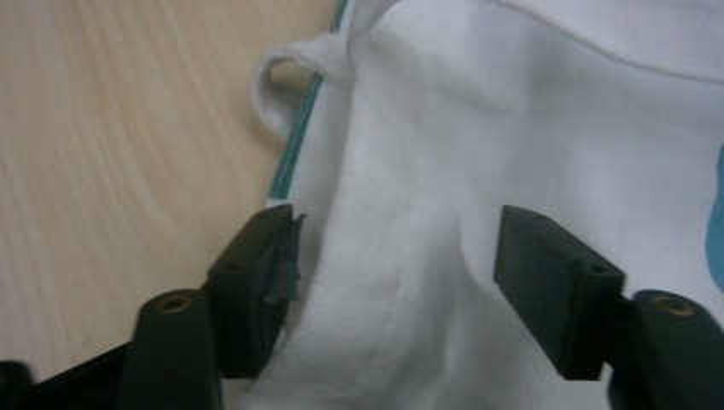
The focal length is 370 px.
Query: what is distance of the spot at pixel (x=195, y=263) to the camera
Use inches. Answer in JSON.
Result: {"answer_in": 5.8}
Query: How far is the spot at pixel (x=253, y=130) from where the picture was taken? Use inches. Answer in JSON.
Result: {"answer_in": 6.6}
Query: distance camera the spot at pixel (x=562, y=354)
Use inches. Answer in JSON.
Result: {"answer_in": 2.9}
